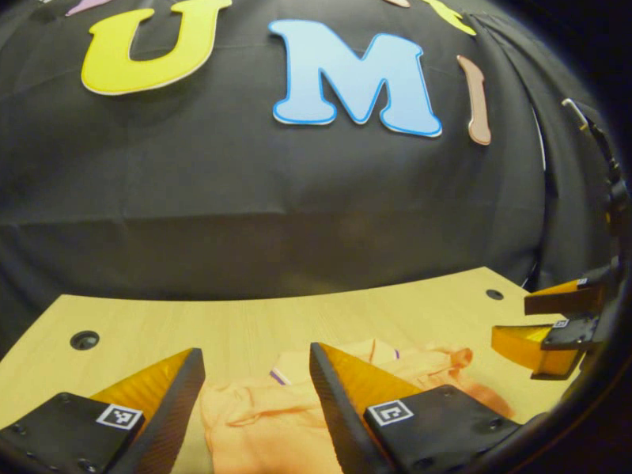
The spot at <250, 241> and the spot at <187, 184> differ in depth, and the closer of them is the spot at <187, 184>.
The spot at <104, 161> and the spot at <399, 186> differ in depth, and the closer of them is the spot at <104, 161>.
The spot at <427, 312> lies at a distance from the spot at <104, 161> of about 71 cm.
